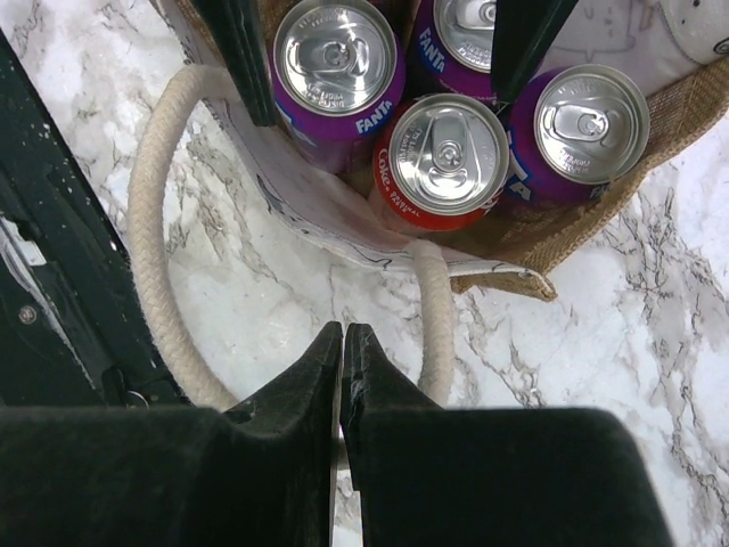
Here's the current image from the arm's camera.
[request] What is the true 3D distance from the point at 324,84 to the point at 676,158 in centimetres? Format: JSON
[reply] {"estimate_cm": 27.1}
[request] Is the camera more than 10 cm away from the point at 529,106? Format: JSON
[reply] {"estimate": true}
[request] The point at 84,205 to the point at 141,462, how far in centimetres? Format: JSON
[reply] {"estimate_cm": 33.5}
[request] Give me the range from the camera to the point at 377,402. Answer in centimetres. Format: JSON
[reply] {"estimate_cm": 8.3}
